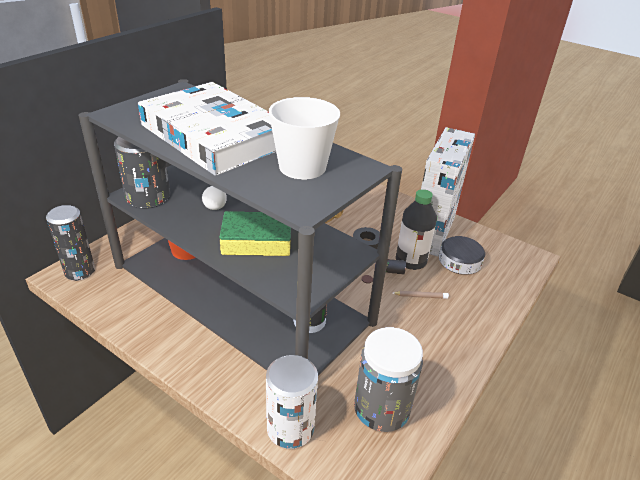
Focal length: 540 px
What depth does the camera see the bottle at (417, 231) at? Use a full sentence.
The bottle at (417, 231) lies at roughly 38.8 inches from the camera.
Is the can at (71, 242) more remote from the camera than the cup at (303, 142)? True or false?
true
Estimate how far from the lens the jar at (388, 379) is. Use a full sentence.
From where the picture was taken, the jar at (388, 379) is about 27.0 inches away.
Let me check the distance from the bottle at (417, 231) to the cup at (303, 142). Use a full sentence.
distance from the bottle at (417, 231) to the cup at (303, 142) is roughly 15.6 inches
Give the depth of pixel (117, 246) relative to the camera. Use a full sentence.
Along the camera's viewing axis, pixel (117, 246) is 38.2 inches out.
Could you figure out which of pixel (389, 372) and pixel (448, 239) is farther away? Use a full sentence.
Between pixel (389, 372) and pixel (448, 239), the more distant from the lens is pixel (448, 239).
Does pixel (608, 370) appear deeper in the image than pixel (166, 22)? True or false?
true
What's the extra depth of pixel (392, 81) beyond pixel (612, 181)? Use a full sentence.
The depth of pixel (392, 81) exceeds that of pixel (612, 181) by 36.0 inches.
